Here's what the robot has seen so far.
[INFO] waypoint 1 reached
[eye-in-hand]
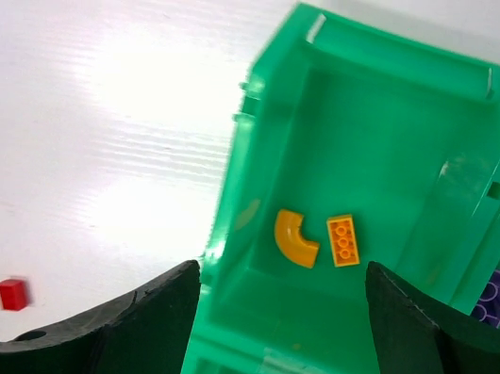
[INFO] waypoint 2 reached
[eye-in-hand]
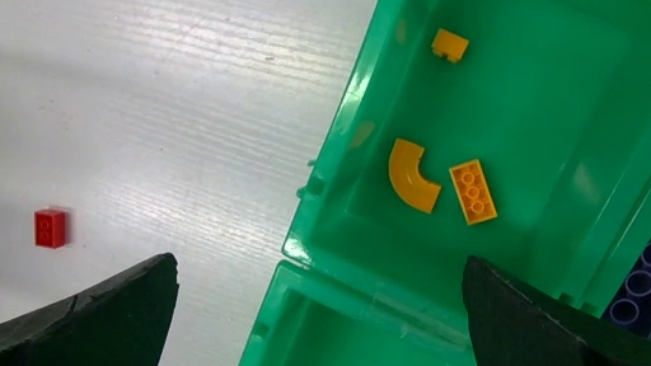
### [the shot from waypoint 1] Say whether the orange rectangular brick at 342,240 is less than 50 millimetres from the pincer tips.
no

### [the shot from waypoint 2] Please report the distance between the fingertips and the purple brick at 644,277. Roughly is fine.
181 millimetres

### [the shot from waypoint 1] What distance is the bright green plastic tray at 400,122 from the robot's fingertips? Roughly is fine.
133 millimetres

